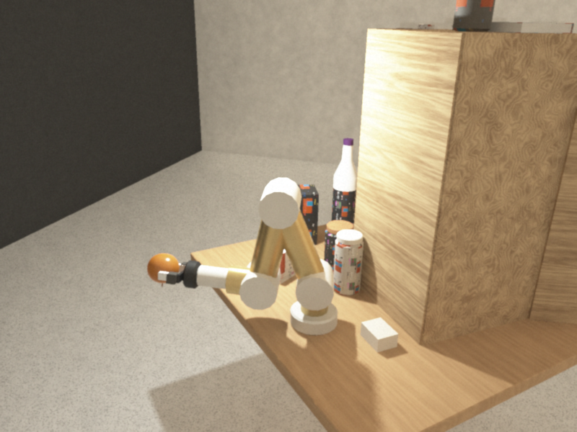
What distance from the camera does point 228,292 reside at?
105.0 cm

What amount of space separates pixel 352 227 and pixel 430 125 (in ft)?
1.392

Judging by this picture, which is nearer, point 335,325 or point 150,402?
point 335,325

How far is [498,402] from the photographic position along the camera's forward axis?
0.905m

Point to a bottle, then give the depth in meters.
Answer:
[345, 186], 1.472 meters

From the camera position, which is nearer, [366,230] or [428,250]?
[428,250]

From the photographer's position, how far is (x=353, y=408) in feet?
2.808

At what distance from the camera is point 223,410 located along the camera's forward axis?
170.1 centimetres

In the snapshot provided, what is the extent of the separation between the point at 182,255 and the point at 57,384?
1.104 meters

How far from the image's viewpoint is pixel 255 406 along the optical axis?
1722 millimetres

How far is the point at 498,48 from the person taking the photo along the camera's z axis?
0.829 meters

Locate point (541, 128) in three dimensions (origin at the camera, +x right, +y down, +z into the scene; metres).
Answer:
(0.480, -0.166, 0.931)

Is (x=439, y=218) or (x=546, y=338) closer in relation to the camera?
(x=439, y=218)

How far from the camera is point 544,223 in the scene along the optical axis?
1.030 meters

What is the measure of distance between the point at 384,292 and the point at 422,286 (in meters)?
0.156

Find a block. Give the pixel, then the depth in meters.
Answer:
(379,335), 1.002 meters

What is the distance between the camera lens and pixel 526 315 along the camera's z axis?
3.674 feet

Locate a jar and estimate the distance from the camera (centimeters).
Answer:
(348, 262), 116.6 centimeters

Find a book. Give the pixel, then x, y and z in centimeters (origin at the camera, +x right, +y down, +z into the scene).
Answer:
(531, 27), at (43.6, -33.8, 87.9)

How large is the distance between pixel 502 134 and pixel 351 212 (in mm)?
656

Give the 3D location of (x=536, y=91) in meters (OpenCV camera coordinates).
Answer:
(0.453, -0.227, 0.895)
